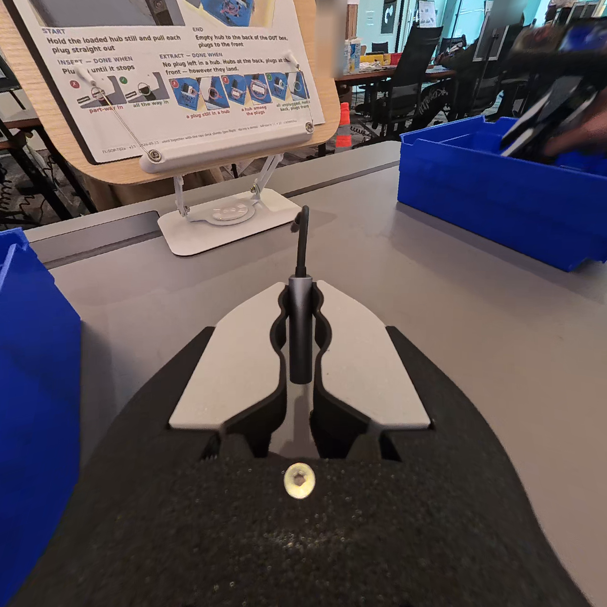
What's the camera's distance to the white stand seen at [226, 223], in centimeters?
41.7 cm

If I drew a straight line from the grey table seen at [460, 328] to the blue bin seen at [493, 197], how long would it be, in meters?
0.197 m

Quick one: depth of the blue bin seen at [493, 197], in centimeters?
32.3 cm

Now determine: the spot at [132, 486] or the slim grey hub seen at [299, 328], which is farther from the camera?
the slim grey hub seen at [299, 328]

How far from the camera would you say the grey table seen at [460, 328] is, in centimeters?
24.7 cm

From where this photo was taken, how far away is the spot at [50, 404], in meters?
0.169 m

